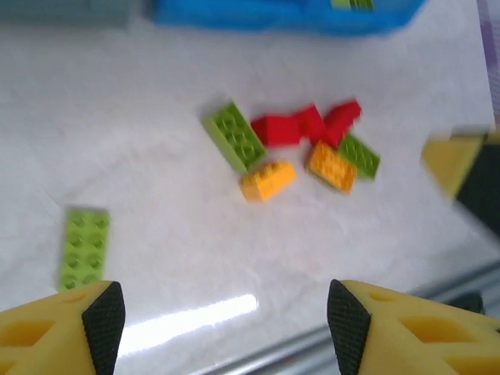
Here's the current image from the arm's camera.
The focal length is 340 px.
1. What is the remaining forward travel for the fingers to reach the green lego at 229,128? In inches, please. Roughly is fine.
I'd say 9 in.
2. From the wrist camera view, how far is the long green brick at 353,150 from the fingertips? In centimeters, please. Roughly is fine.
Close to 33 cm.
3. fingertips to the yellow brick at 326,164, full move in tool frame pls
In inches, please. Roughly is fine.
It's 5 in right, 3 in down and 11 in forward in the gripper's frame.
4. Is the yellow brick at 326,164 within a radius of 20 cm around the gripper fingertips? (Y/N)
N
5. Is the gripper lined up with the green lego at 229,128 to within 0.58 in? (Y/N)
N
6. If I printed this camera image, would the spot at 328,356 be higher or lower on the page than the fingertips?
The spot at 328,356 is lower in the camera image.
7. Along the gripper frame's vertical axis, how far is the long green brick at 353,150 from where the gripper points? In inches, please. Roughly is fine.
It's 3 in down.
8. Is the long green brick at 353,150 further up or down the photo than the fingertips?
In the photo, the long green brick at 353,150 appears further up.
